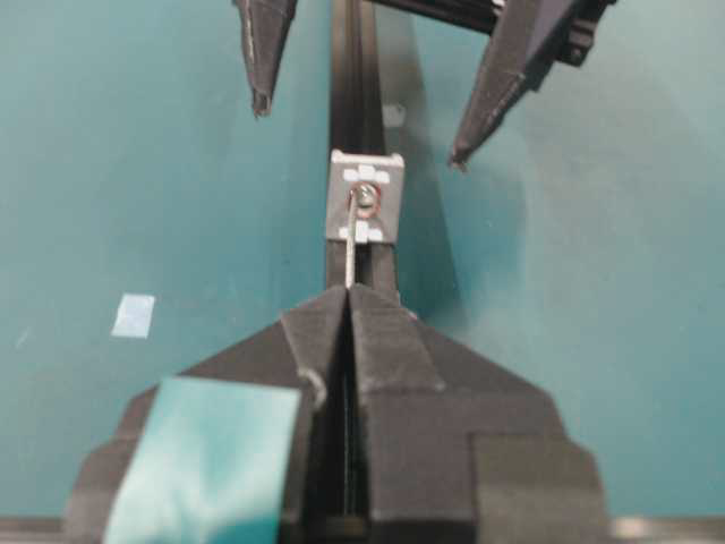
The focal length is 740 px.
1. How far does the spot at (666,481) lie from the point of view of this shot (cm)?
I'd say 20.3 centimetres.
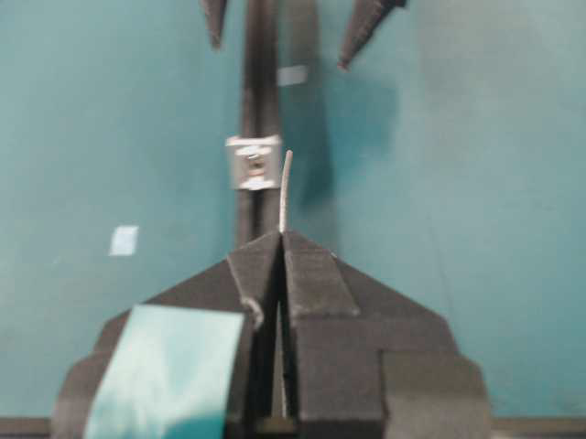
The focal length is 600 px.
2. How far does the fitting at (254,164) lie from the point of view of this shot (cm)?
I'd say 24.6 centimetres.
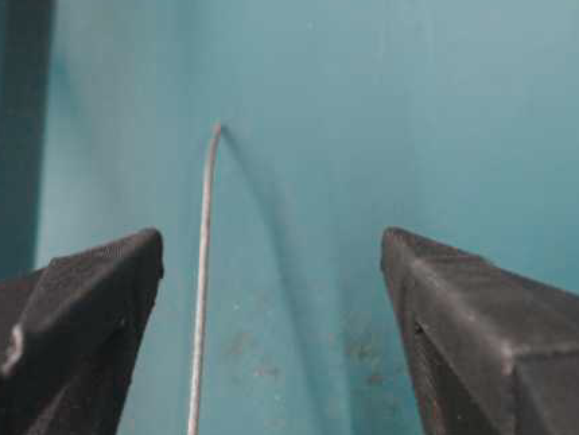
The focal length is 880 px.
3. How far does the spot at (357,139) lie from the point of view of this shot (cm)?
I'd say 23.9 centimetres.
